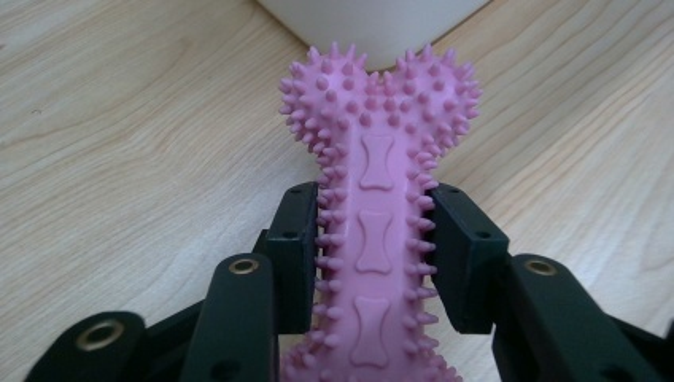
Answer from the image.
what depth is the spot at pixel (643,252) at -> 5.5 inches
what depth is the spot at pixel (590,206) at -> 5.8 inches
what depth is the spot at pixel (633,96) at -> 6.6 inches
what depth is the spot at pixel (34,67) at -> 6.7 inches
